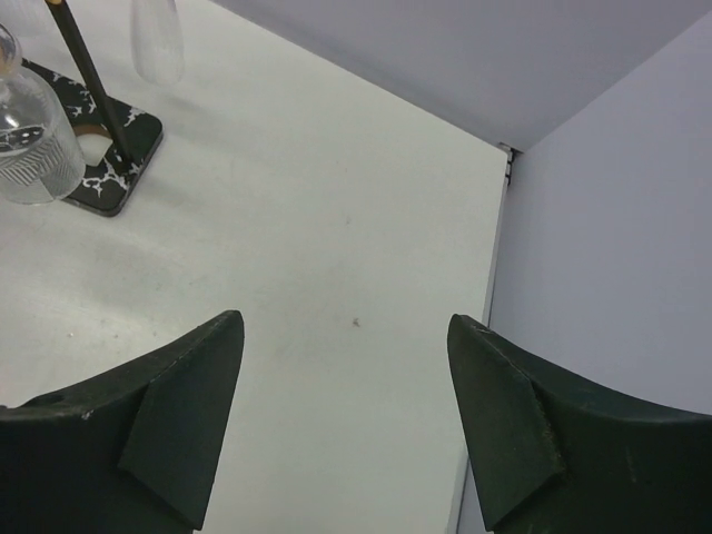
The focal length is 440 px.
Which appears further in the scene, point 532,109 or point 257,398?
point 532,109

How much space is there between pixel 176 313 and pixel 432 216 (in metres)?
0.377

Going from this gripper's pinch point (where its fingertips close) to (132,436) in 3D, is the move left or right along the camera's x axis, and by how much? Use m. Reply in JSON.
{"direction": "left", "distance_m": 0.034}

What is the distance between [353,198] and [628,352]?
376 millimetres

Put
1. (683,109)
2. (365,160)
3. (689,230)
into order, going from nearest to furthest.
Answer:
(689,230)
(683,109)
(365,160)

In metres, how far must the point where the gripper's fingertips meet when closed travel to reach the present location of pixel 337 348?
0.401

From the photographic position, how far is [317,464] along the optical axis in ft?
1.615

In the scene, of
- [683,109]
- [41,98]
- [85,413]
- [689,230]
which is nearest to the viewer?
[85,413]

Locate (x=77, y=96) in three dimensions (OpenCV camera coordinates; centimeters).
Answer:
(-32.5, -19.9, 50.8)

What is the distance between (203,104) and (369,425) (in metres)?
0.466

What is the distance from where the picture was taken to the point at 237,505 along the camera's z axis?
45.3 centimetres

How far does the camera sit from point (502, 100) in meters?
0.675

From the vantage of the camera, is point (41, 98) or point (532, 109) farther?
point (532, 109)

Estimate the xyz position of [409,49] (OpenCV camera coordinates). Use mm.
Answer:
(82, -316, 637)

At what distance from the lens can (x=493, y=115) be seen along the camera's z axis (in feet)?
2.321

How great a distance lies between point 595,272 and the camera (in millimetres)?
519

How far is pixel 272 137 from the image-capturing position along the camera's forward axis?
600 mm

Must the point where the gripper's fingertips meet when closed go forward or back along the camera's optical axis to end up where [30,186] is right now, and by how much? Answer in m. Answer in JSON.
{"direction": "forward", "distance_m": 0.144}

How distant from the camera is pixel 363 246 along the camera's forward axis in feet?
1.961

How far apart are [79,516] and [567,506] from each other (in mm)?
75

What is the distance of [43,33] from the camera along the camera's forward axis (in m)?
0.534

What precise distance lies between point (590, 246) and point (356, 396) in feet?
1.125

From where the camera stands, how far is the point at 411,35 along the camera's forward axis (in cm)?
61.4

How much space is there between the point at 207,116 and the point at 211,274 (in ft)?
0.713

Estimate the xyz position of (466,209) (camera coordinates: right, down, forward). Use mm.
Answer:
(175, -86, 680)

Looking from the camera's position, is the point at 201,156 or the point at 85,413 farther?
the point at 201,156

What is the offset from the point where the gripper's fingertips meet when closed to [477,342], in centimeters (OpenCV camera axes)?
(3.5, 0.1, -3.5)
